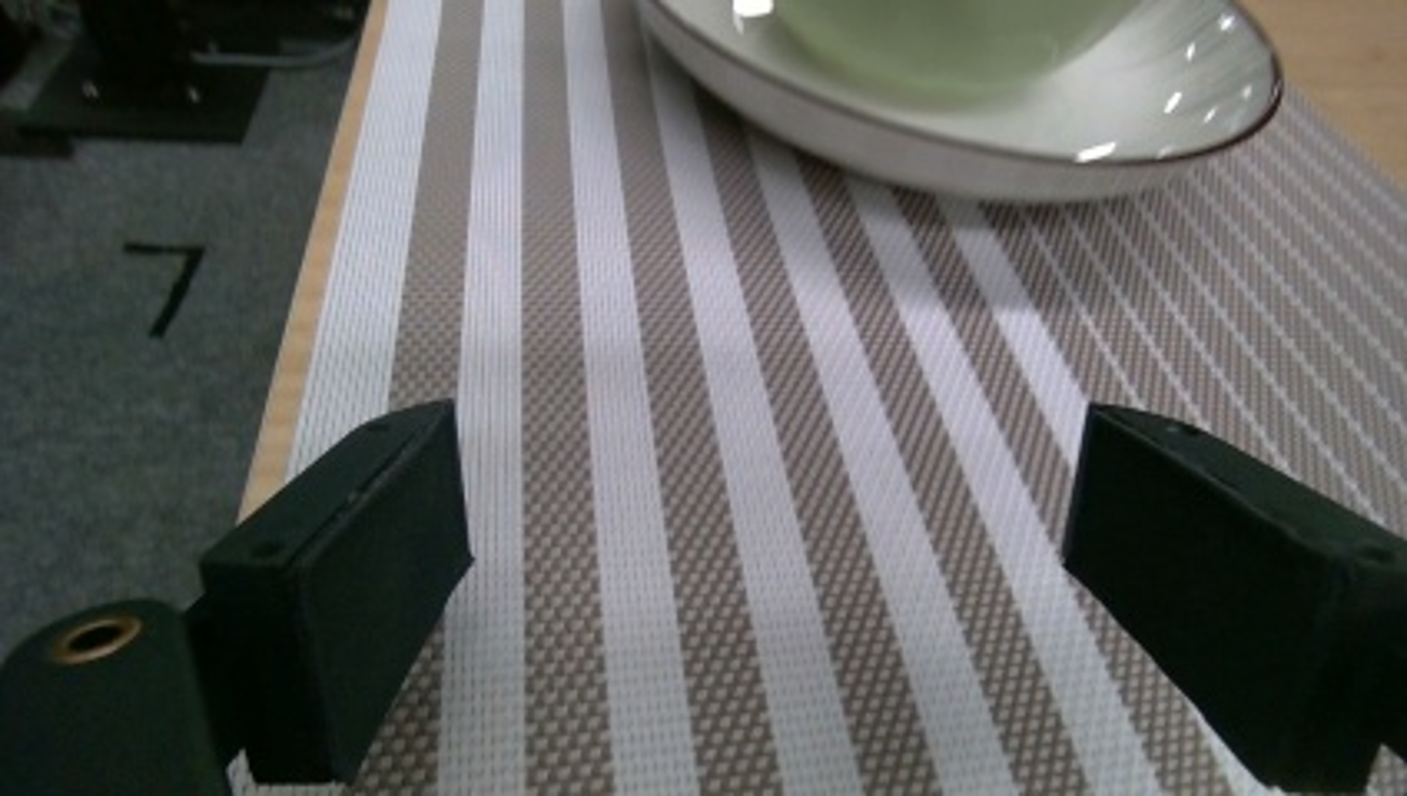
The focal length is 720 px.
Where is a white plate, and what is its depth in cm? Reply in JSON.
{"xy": [1166, 94], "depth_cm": 20.6}
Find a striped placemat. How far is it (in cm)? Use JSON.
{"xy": [774, 356], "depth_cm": 14.4}
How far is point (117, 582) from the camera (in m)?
0.700
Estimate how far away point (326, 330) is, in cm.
13.3
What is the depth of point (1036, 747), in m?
0.106
